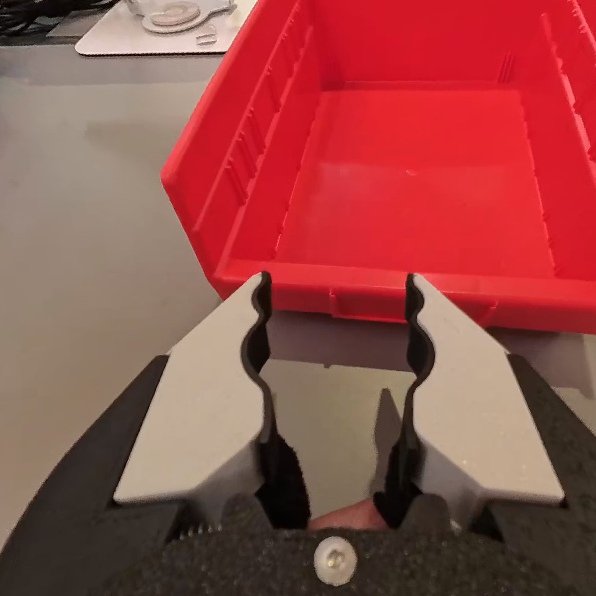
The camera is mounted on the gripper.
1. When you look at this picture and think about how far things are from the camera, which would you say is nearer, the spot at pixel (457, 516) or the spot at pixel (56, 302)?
The spot at pixel (457, 516)
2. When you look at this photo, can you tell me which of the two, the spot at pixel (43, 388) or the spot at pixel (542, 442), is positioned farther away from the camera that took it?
The spot at pixel (43, 388)
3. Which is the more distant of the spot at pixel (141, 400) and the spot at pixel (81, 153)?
The spot at pixel (81, 153)
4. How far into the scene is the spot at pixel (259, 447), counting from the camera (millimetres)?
71 millimeters
